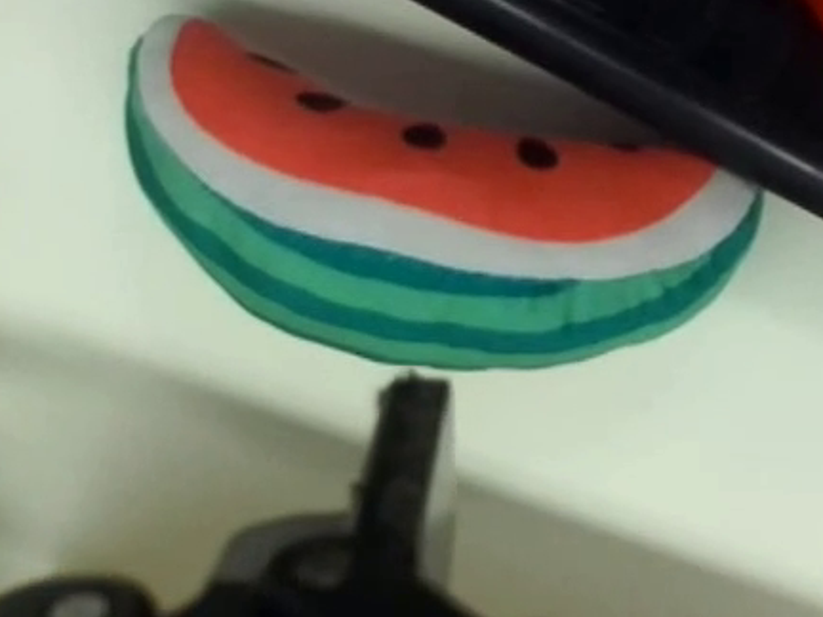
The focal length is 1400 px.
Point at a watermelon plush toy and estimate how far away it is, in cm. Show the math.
Location: (441, 246)
Edges: (128, 146), (705, 304)
Apparent span = sqrt((705 - 128)^2 + (304 - 146)^2) = 598 px
True span ≈ 11.9 cm
Depth = focal length * true span / apparent span = 1400 * 11.9 / 598 = 27.9 cm
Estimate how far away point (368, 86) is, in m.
0.309
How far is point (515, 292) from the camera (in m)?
0.264
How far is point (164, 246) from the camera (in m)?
0.313
